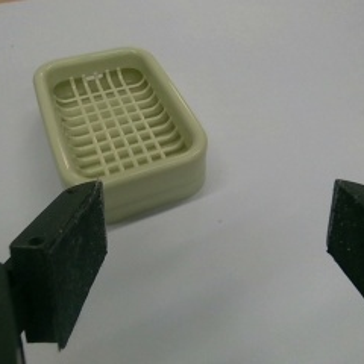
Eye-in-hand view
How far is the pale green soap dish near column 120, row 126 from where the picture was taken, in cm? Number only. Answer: 21.3
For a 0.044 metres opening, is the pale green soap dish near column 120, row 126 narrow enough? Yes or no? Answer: No.
